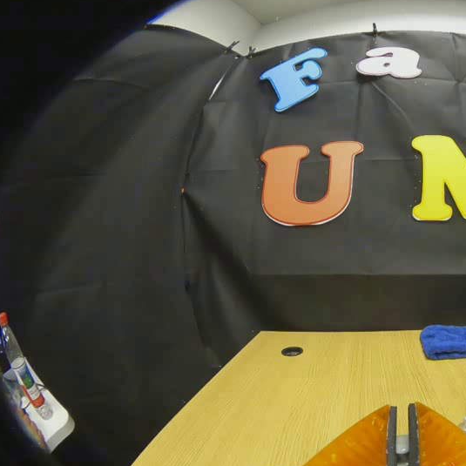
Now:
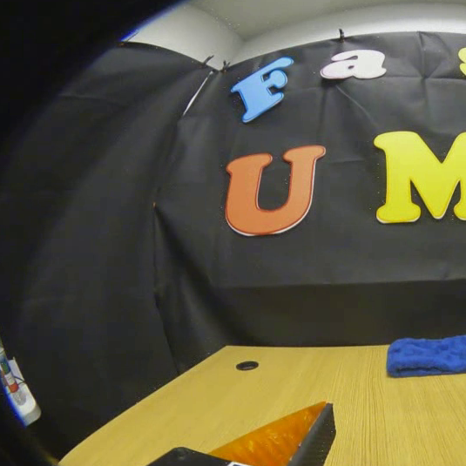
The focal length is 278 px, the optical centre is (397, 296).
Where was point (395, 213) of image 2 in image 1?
[429, 212]
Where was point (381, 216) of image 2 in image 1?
[416, 214]
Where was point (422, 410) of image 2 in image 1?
[464, 387]
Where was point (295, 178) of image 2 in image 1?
[334, 173]
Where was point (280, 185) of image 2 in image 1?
[318, 178]
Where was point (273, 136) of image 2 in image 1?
[309, 128]
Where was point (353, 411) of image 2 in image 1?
[408, 391]
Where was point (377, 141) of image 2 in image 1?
[415, 143]
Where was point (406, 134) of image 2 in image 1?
[442, 138]
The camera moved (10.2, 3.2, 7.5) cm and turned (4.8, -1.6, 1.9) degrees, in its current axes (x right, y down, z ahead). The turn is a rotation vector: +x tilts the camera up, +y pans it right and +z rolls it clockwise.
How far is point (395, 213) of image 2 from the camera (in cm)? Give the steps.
In image 1: (429, 212)
Lens distortion: too large to triangulate
Depth by eye ≈ 63.7 cm
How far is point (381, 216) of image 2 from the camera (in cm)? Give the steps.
In image 1: (416, 214)
Lens distortion: too large to triangulate
Depth by eye ≈ 63.8 cm
